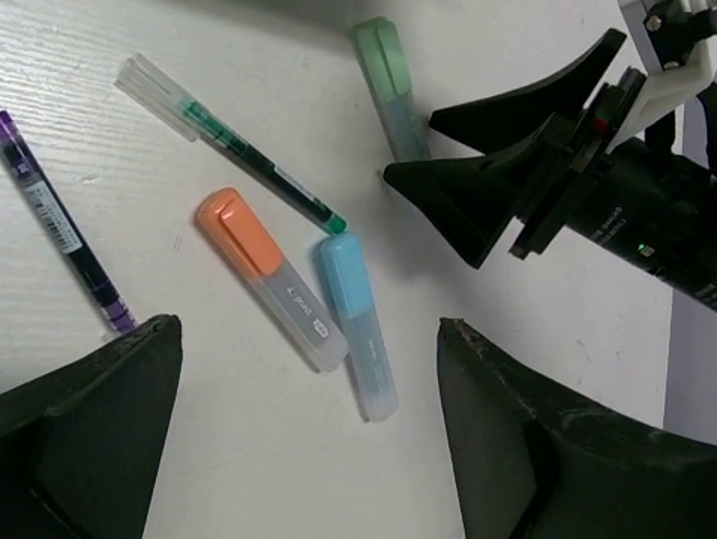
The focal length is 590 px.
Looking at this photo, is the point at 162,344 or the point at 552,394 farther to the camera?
the point at 162,344

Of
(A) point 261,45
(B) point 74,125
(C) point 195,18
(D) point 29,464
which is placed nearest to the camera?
(D) point 29,464

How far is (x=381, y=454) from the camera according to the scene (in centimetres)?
37.5

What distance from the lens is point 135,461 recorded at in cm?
11.5

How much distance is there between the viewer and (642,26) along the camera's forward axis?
9.51 inches

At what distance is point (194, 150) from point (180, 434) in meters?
0.13

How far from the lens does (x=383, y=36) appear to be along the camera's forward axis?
0.34 meters

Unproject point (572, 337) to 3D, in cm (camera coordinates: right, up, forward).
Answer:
(19.4, -6.1, 54.6)

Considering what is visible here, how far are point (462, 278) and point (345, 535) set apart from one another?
0.616 ft

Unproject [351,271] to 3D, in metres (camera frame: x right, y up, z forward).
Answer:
(-0.004, -0.001, 0.326)

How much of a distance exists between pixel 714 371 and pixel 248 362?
648mm

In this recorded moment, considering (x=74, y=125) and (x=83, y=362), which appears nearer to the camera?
(x=83, y=362)

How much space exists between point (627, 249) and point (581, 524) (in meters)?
0.27

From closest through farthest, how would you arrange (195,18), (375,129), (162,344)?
(162,344) < (195,18) < (375,129)

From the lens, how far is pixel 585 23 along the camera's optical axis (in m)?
0.54

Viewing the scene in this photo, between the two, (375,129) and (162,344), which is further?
(375,129)

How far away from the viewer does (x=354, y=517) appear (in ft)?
1.19

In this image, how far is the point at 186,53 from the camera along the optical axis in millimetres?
267

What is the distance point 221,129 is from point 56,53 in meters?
0.07

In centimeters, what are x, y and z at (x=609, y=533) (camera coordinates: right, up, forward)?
(2.5, -2.6, 5.9)

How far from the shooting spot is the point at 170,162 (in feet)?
0.87

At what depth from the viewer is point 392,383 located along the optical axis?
1.185 ft

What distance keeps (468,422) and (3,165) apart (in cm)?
19.9
